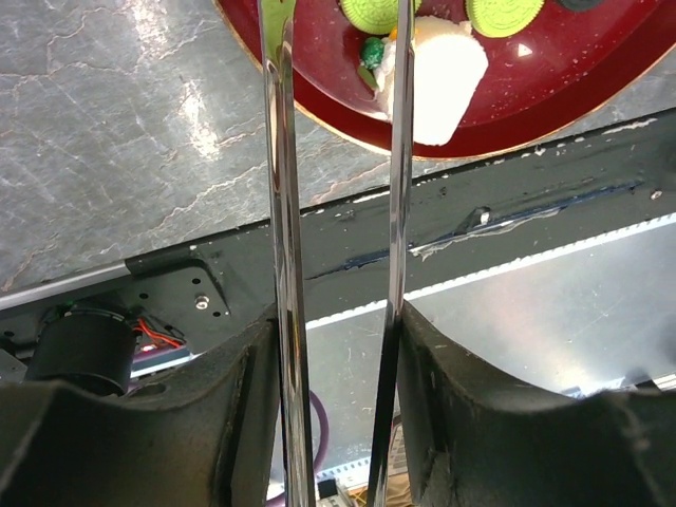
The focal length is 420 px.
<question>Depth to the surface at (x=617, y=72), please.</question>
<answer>25.9 centimetres</answer>
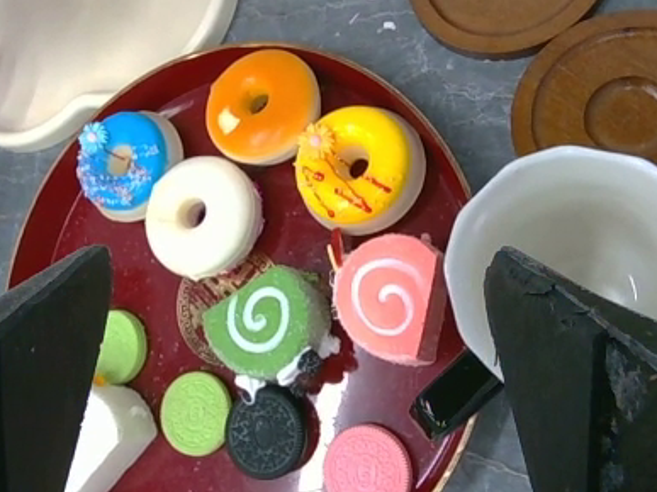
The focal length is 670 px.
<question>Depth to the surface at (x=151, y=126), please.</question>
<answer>39.2 centimetres</answer>
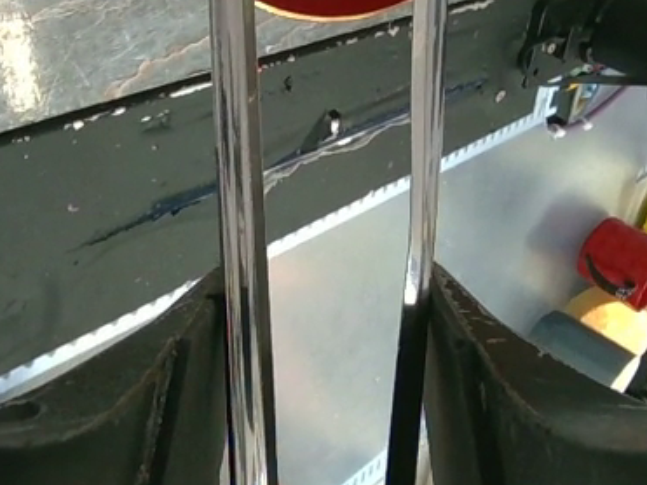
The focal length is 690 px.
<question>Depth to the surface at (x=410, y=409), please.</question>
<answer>11.9 centimetres</answer>
